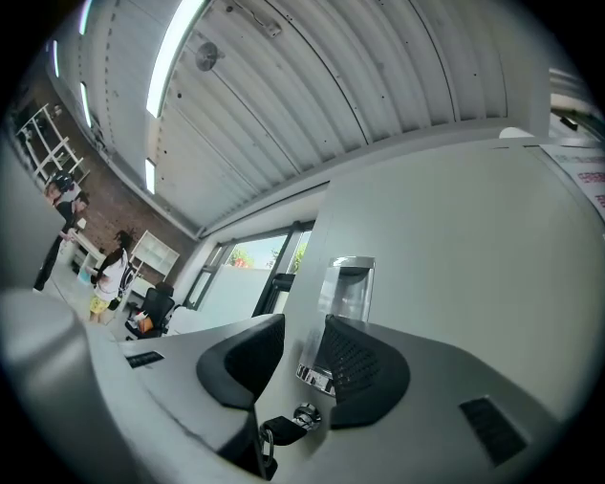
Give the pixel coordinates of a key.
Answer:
[282, 428]

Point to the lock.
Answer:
[307, 415]

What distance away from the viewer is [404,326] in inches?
2.84

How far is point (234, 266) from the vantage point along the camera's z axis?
80.83 inches

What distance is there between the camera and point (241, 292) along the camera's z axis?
1549 mm

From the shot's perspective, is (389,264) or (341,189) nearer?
(389,264)

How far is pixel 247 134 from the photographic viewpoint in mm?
1189

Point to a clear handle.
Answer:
(347, 284)

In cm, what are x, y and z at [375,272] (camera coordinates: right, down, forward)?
(6.3, 2.6, 11.6)

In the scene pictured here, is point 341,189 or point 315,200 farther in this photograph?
point 315,200

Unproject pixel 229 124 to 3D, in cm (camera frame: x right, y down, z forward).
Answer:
(-73.0, -117.1, 112.7)

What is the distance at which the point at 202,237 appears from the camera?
3577 millimetres

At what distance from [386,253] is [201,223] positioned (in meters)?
4.37

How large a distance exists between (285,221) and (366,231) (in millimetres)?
1577

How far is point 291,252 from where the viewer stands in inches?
55.77

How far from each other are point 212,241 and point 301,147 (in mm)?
3001

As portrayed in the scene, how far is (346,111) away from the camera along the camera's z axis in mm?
829

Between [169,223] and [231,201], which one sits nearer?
[231,201]

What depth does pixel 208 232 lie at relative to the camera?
3.25 m

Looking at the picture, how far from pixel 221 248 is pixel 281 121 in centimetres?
295.2
